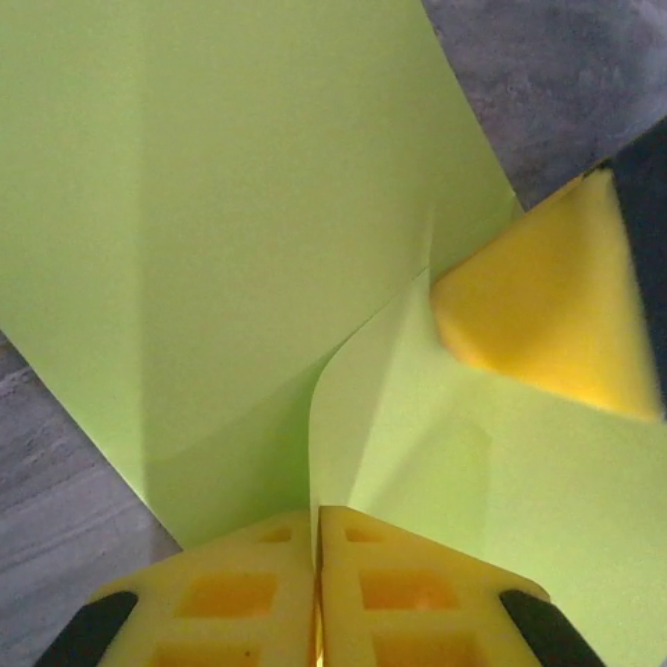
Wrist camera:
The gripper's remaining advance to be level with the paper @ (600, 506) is 3 cm.
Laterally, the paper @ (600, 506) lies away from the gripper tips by 7 cm to the right.
